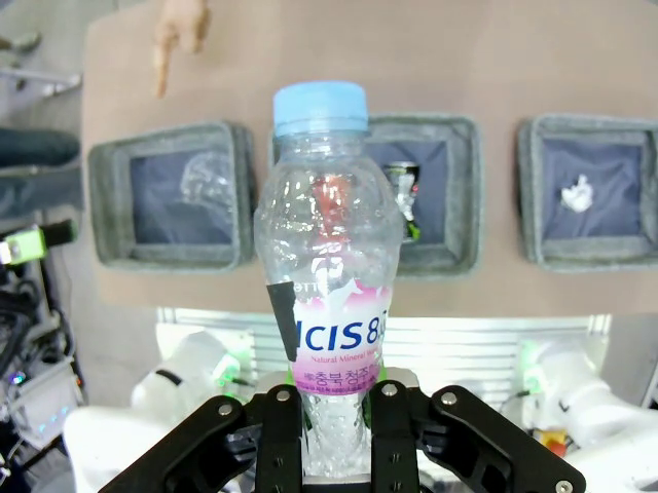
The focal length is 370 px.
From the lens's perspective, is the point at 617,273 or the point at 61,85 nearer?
the point at 617,273

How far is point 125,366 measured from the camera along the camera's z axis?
1882 mm

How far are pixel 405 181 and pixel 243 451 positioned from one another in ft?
1.485

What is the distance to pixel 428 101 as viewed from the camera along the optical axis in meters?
0.518

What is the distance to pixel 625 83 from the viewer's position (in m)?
0.444

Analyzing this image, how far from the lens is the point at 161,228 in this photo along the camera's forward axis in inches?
24.67

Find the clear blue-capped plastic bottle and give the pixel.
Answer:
(327, 277)

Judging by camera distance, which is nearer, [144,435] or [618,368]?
[144,435]

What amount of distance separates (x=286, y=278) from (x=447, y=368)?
0.751 meters

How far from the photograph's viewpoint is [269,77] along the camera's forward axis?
54.6 centimetres

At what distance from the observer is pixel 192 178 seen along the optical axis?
552mm

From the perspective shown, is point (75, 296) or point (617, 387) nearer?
point (617, 387)

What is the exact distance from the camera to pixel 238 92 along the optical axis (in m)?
0.559

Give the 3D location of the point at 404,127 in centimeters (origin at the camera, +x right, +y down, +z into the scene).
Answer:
(11.4, -18.9, 52.4)

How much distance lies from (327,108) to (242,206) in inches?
17.94

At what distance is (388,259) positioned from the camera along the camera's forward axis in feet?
0.330

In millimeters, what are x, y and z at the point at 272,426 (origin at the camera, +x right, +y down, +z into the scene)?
(-15, 47, 95)

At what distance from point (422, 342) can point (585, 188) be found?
446mm
